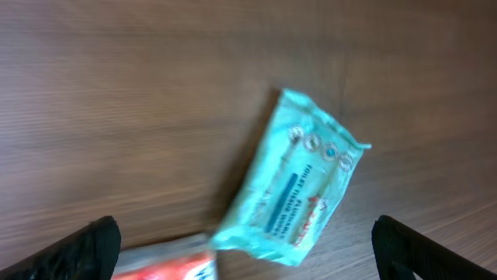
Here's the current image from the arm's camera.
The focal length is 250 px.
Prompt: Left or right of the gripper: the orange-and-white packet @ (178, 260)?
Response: Left, I think.

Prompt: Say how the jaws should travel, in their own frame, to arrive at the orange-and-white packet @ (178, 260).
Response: Using the gripper's own axes, the move from the fingertips to the orange-and-white packet @ (178, 260) is 4.4 centimetres left, 6.8 centimetres down and 4.0 centimetres forward.

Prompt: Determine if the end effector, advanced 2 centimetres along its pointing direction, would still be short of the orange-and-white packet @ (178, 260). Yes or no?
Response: yes

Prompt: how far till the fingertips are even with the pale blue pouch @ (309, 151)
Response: The pale blue pouch @ (309, 151) is 9.3 centimetres ahead.

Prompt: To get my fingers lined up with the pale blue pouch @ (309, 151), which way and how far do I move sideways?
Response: Should be 4.5 centimetres right.

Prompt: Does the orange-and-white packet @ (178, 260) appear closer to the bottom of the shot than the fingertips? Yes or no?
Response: Yes.

